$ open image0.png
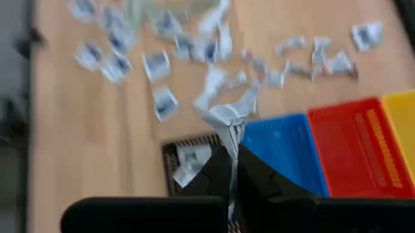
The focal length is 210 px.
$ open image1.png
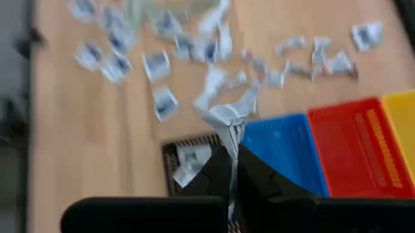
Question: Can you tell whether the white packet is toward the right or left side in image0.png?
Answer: right

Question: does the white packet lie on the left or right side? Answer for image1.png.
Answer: right

